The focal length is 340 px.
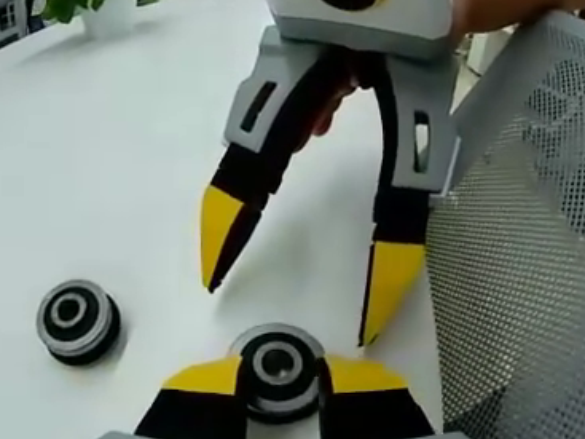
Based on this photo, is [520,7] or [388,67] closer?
[388,67]

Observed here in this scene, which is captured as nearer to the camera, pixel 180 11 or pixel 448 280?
pixel 448 280

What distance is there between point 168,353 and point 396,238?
11.3cm

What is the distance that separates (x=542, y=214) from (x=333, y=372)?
159 millimetres

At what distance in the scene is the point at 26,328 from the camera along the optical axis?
13.3 centimetres

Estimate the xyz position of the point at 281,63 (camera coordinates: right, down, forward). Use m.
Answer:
(-0.005, -0.071, 0.144)

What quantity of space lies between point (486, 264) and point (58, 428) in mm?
251

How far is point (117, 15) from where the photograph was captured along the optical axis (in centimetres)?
58.8

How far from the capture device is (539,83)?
0.178m

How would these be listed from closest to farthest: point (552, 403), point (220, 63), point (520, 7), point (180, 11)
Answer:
1. point (552, 403)
2. point (520, 7)
3. point (220, 63)
4. point (180, 11)

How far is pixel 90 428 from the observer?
0.106 meters

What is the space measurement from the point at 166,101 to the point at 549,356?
1.300ft

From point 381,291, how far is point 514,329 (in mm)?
96

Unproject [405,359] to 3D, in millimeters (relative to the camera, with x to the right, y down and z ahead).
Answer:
(54, 68, 147)

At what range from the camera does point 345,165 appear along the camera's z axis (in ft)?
0.870

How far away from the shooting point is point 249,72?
41.7cm

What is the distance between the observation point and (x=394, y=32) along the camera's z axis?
11.0 cm

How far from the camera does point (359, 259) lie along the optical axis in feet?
0.636

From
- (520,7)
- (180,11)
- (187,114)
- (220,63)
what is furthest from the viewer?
(180,11)

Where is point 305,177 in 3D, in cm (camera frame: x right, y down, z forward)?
(0.9, -3.0, 24.8)

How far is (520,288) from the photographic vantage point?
15.9cm

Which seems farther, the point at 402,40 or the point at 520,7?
the point at 520,7

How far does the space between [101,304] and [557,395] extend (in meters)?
0.225
